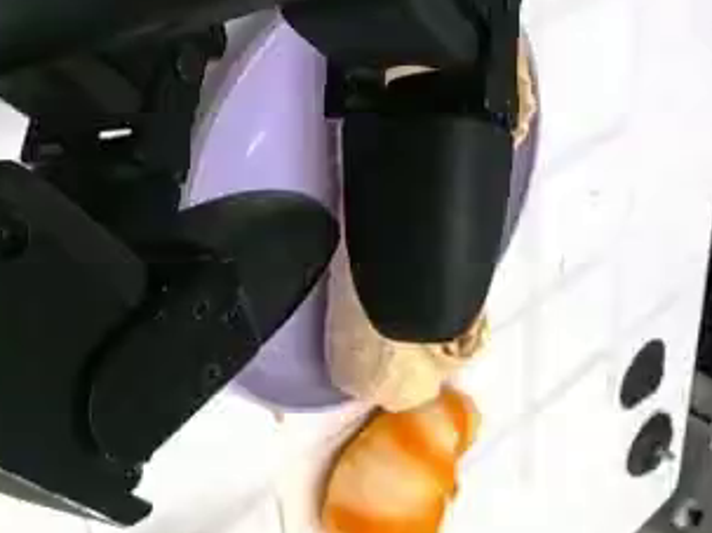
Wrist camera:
Along the viewing direction, how far away is the plate at (240, 153)?
(A) 0.182 metres (B) 0.356 metres (C) 0.697 metres
B
camera to the spot at (626, 285) longer than camera to the towel at (402, 365)?
(A) Yes (B) No
A
Compute the norm of the vector from the towel at (402, 365) to the spot at (457, 416).
(A) 0.115 metres (B) 0.188 metres
A
Between the plate at (240, 153) and the spot at (586, 167), how far is it?
(A) 0.251 metres (B) 0.081 metres (C) 0.142 metres
A
